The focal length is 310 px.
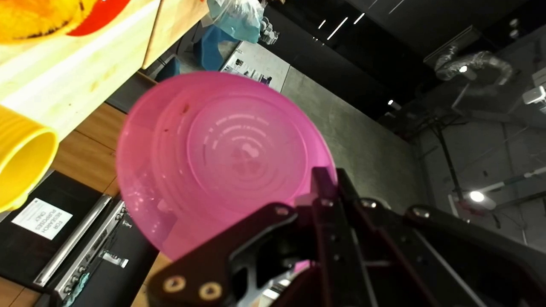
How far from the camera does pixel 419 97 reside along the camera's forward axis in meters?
5.817

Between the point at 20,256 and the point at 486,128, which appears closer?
the point at 20,256

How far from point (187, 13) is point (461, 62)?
5.044m

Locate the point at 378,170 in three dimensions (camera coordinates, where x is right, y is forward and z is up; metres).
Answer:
(1.761, 5.265, -0.285)

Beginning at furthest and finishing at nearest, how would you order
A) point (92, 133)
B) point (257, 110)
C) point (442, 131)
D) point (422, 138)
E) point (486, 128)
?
point (422, 138)
point (442, 131)
point (486, 128)
point (92, 133)
point (257, 110)

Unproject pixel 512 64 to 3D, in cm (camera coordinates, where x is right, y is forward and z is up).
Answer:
(326.7, 428.3, 122.1)

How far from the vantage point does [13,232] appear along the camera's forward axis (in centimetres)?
159.5

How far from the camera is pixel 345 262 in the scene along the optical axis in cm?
8.5

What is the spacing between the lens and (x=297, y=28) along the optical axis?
534.0cm

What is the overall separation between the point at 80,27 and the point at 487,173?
16.483 feet

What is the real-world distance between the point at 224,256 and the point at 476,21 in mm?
5960

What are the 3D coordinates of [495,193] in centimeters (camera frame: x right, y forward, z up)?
(285.9, 403.5, -51.6)

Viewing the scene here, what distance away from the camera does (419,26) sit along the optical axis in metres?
4.971

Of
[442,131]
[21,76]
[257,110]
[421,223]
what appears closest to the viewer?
[421,223]

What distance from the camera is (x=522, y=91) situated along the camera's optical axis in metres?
4.029

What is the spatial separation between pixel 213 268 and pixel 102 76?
610mm

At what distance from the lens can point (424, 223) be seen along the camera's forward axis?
0.113 meters

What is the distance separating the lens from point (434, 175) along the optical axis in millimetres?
5223

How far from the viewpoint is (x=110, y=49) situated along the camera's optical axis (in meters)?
0.560

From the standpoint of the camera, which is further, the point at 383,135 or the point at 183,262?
the point at 383,135

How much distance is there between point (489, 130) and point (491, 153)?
34.6cm

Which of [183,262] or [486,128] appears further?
[486,128]

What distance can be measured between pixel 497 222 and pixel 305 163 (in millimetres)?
4749
